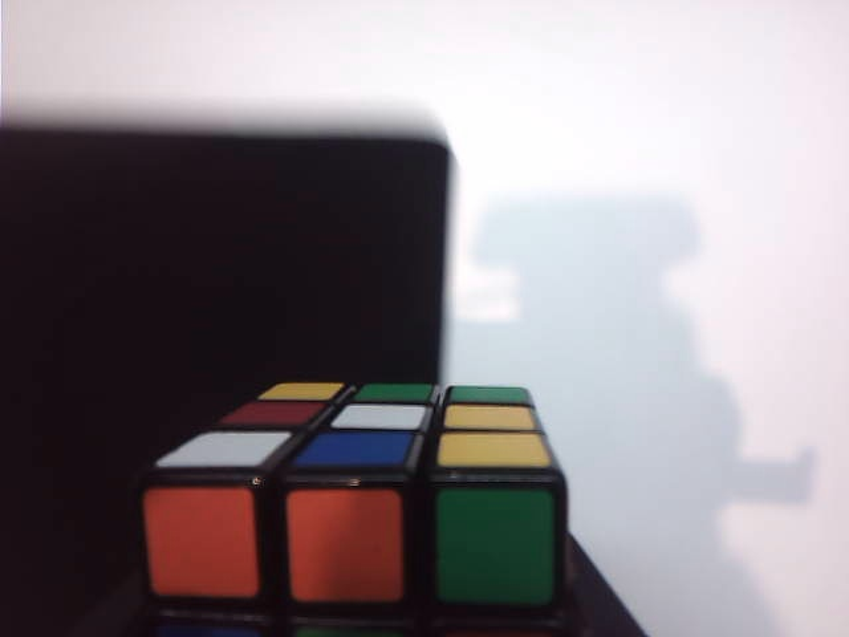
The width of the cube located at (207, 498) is 1.7 centimeters.
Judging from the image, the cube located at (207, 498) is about 2.5 centimeters long.
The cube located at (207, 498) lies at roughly 7.8 centimeters from the camera.
